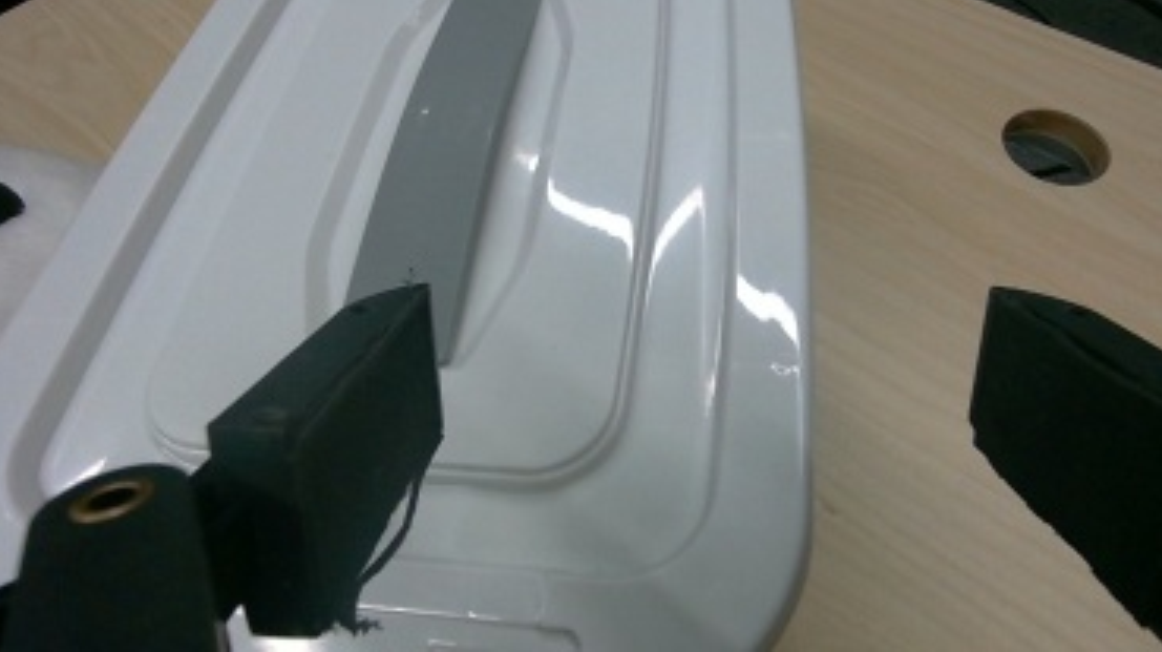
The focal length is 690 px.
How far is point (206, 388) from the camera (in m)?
0.144
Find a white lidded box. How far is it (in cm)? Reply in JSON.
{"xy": [499, 256], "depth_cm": 15.2}
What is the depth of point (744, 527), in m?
0.119
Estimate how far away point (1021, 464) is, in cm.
8.6
